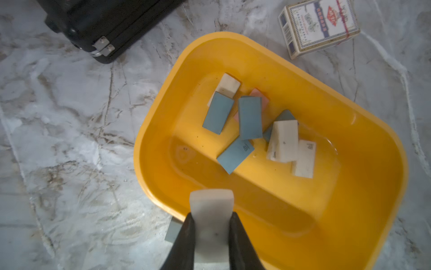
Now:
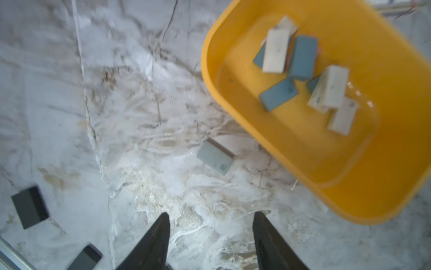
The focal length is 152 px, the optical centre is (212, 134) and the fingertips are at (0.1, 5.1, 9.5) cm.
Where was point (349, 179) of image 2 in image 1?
[322, 223]
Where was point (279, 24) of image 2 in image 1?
[221, 82]
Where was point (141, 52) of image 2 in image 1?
[84, 141]
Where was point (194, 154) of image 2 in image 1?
[162, 234]
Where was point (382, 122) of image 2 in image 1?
[342, 157]
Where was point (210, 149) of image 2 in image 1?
[176, 228]
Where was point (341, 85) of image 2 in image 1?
[292, 138]
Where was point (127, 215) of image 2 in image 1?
out of view
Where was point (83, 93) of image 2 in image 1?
[29, 201]
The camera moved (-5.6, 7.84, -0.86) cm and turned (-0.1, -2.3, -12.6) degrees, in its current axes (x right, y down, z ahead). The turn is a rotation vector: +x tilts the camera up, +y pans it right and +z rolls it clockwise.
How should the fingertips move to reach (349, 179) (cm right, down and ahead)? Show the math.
Match in image 1: (322, 223)
Lens distortion: small
Without the rotation = (322, 223) rotated by (0.1, 2.3, 12.6) degrees = (308, 248)
Parallax in y = 248 - 179 = 69 px
Pixels from centre = 248 - 134 = 114 px
Depth = (focal length × move down - pixels from centre × move ahead) / parallax = (152 × 7.84 - 114 × (-0.86)) / 69 = (1191.68 - (-98.04)) / 69 = 1289.72 / 69 = 18.7 cm
Right of the camera ≈ 17.0 cm
Down from the camera ≈ 5.2 cm
From the fingertips = (right, down, depth) - fingertips = (17.0, 5.2, 18.7) - (0.1, 5.1, 9.5) = (16.9, 0.1, 9.2) cm
Would closing now pinch that exact spot? no
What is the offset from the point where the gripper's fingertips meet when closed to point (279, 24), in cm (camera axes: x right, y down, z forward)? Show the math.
Match in image 1: (221, 82)
Lens distortion: small
Without the rotation = (221, 82) rotated by (0.1, 2.3, 12.6) degrees = (238, 85)
Parallax in y = 85 - 24 = 61 px
Pixels from centre = 85 - 134 = -49 px
Depth = (focal length × move down - pixels from centre × move ahead) / parallax = (152 × 7.84 - (-49) × (-0.86)) / 61 = (1191.68 - 42.14) / 61 = 1149.54 / 61 = 18.8 cm
Right of the camera ≈ 8.4 cm
Down from the camera ≈ -12.7 cm
From the fingertips = (right, down, depth) - fingertips = (8.4, -12.7, 18.8) - (0.1, 5.1, 9.5) = (8.3, -17.8, 9.3) cm
Would closing now pinch that exact spot? no
